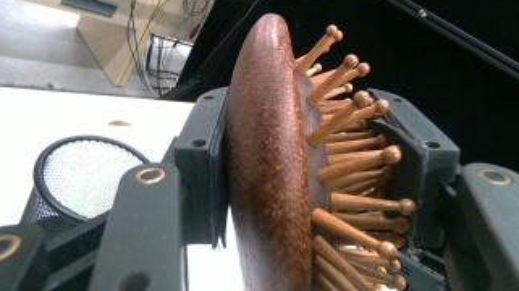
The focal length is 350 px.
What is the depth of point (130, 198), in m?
0.065
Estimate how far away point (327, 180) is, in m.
0.086
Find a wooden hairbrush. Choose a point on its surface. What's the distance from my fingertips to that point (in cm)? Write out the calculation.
Where the fingertips would meet: pixel (294, 120), depth ~ 11.4 cm
Wooden hairbrush: pixel (322, 231), depth ~ 8.1 cm
Ahead = object depth - fingertip depth = 8.1 - 11.4 = -3.3 cm
Right of the fingertips ~ 0.4 cm
Down from the fingertips ~ 2.4 cm
Total distance = sqrt(ahead**2 + right**2 + down**2) = sqrt((-3.3)**2 + 0.4**2 + 2.4**2) = 4.1 cm
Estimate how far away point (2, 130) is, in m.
0.365
